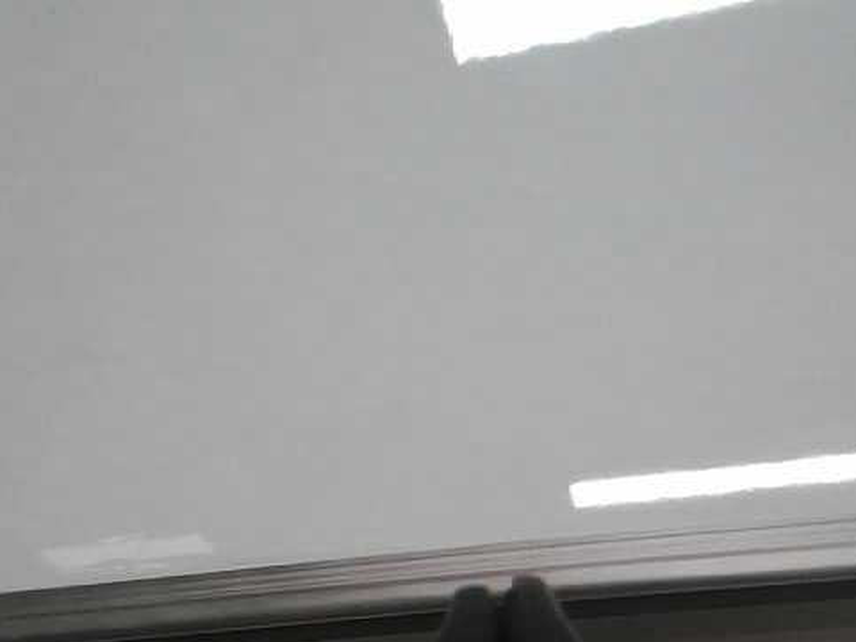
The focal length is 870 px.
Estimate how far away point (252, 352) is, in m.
0.333
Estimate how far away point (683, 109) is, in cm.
31.1
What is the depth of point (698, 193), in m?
0.307
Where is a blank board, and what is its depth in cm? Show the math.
Position in the image: (464, 268)
Endpoints: (497, 61), (497, 541)
Span in pixels = 541 - 61 = 480 px
Real span ≈ 17.7 cm
Depth = focal length × real span / span in pixels = 870 × 17.7 / 480 = 32.1 cm
